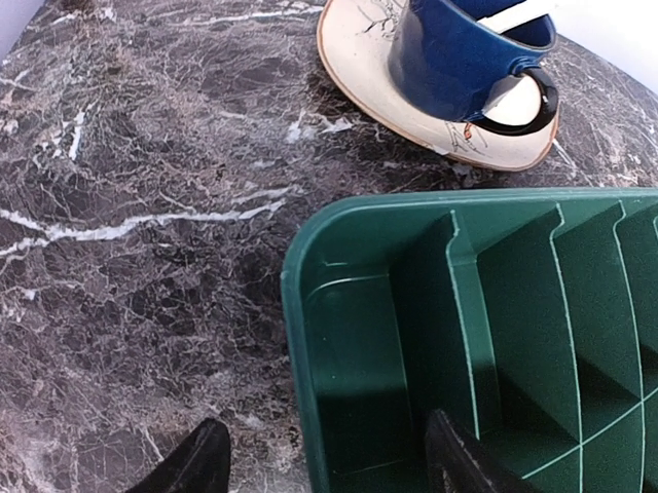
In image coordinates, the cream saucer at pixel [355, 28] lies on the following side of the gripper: right.
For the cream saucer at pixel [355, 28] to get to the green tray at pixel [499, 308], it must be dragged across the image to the right.
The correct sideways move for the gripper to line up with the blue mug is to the right.
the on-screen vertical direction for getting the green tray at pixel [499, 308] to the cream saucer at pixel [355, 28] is up
